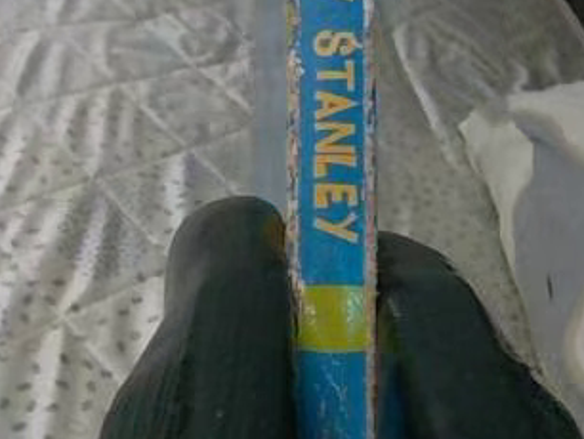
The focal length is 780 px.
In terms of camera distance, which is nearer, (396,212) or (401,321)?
(401,321)

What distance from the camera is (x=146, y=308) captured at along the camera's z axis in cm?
51.7

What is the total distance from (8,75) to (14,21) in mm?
83

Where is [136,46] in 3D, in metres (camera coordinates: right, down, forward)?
(-0.148, -0.165, 0.731)

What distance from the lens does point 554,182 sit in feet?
2.08

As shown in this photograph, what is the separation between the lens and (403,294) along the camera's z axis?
0.249 ft

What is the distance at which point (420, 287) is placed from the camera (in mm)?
77

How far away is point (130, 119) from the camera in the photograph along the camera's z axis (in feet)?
2.14

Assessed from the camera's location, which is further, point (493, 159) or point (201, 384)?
point (493, 159)

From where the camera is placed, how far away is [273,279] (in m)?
0.08

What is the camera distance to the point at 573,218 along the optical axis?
1.965 feet

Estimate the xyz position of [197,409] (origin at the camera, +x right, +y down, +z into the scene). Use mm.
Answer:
(-7, 15, 61)

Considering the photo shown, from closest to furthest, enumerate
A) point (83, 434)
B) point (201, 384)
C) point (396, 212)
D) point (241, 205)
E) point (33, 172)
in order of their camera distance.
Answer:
point (201, 384) → point (241, 205) → point (83, 434) → point (33, 172) → point (396, 212)

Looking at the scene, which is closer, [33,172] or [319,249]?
[319,249]

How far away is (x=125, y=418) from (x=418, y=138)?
743 mm

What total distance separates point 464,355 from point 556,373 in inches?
19.79

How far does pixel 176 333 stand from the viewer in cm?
7.3

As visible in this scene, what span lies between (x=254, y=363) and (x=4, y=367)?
42.6 centimetres

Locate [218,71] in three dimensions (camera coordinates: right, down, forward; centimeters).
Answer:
(-7.1, -14.4, 74.7)

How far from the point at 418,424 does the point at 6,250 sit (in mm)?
489

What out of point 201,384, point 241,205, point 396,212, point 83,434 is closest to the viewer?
point 201,384

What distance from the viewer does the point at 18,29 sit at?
68.7 centimetres
